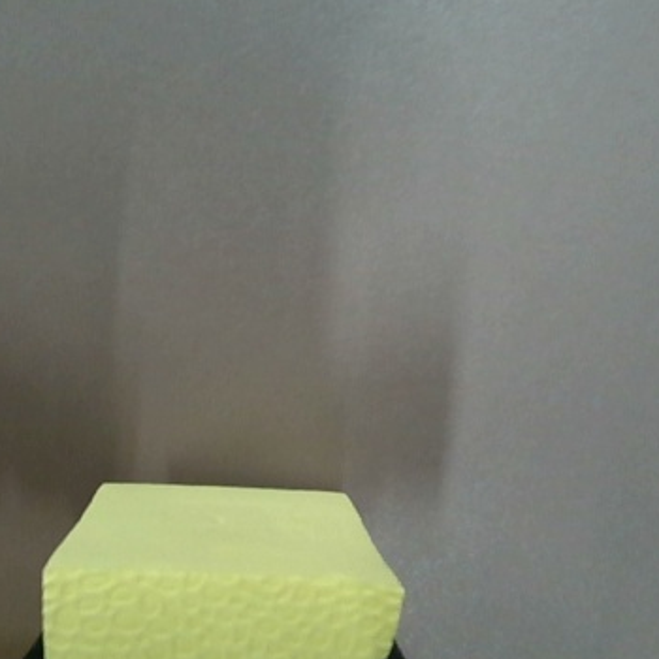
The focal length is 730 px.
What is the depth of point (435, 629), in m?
0.19
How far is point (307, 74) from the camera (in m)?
0.17
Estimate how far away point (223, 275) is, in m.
0.18
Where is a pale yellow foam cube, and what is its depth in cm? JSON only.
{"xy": [221, 622], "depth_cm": 11.9}
